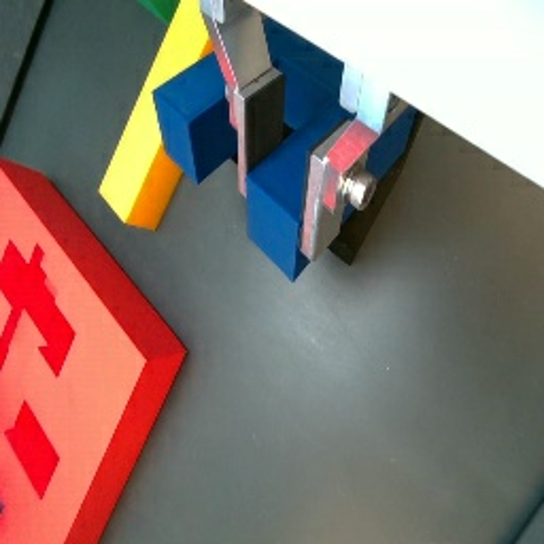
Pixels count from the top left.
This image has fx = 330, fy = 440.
I'd like to know how much farther the spot at pixel (60, 22) is than the spot at pixel (368, 515) from where the camera is.

137 mm

Can you tell how far the spot at pixel (115, 224) is from the camera?

317 mm

Find the distance between the spot at pixel (521, 290) and the camera.

198 mm

Say the depth of the spot at pixel (41, 275).

331 mm

The spot at pixel (409, 515) is how far from the camera?

214 mm

How far does the spot at pixel (477, 464) lie from the point of view of this shot?

202 mm

How far is the spot at pixel (477, 464) away from the spot at pixel (60, 22)?

486 mm

